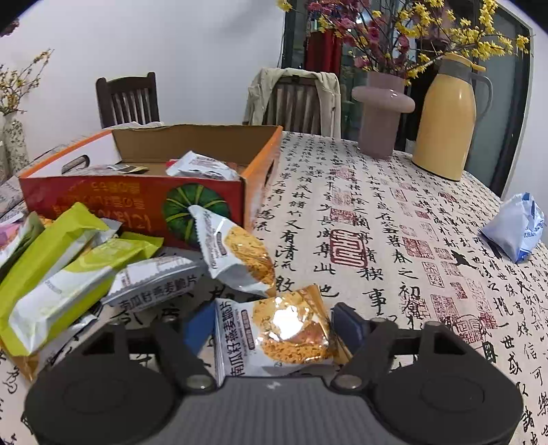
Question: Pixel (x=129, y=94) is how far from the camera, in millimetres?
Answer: 893

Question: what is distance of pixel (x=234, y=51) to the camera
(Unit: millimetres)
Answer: 1457

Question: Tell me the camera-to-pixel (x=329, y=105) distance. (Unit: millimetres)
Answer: 1172

